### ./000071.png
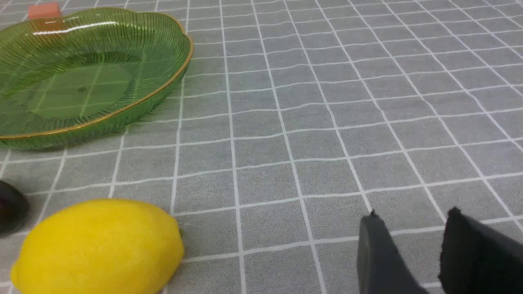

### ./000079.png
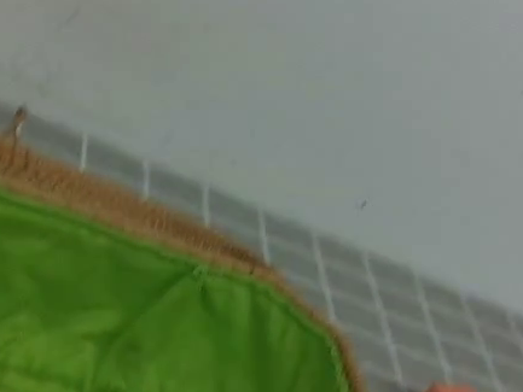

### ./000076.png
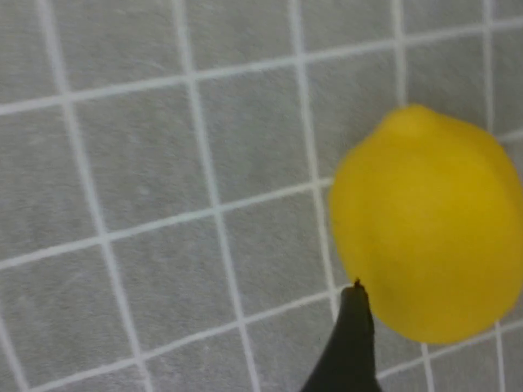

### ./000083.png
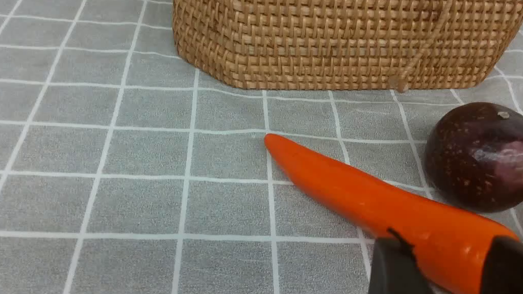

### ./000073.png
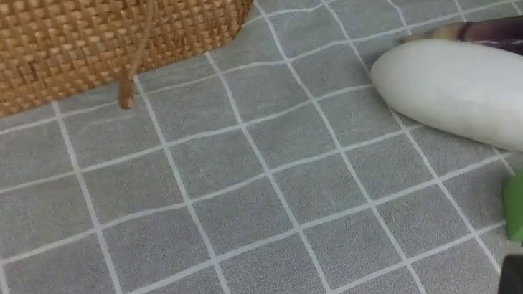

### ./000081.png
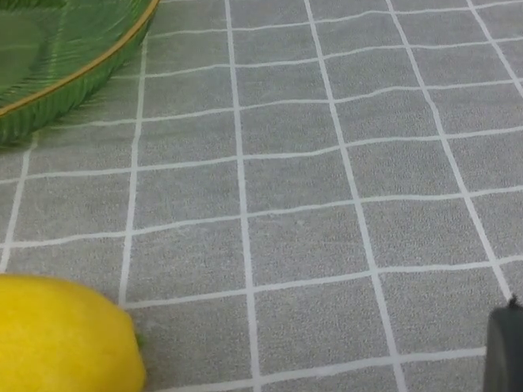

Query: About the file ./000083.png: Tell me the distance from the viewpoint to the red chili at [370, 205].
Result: 232 mm
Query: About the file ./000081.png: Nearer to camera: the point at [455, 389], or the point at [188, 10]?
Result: the point at [455, 389]
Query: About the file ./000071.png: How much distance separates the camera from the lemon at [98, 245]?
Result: 186 mm
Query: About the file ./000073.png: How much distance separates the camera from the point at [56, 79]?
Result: 375 mm
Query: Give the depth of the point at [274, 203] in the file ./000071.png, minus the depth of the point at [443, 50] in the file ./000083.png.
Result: -48 mm
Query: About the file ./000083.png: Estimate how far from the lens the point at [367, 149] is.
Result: 295 mm
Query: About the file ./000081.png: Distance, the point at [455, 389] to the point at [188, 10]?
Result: 284 mm
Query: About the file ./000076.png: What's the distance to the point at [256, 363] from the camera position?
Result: 204 mm
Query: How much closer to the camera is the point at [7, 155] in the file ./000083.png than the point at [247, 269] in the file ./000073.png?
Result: 82 mm
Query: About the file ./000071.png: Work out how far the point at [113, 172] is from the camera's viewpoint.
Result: 306 mm
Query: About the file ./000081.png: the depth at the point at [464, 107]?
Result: 342 mm
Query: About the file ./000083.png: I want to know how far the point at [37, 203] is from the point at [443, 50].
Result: 274 mm
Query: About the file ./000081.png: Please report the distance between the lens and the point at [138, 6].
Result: 390 mm
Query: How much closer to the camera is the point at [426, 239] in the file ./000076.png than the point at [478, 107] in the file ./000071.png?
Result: 205 mm
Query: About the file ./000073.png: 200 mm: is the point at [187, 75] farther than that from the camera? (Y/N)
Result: Y
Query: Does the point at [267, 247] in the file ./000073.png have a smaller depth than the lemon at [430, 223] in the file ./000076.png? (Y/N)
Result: N
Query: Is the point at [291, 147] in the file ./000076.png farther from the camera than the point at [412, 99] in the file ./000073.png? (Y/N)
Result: N
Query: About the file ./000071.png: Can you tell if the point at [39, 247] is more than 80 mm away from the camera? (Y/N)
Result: Y
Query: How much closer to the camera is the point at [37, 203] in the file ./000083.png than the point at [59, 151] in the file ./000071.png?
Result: 90 mm
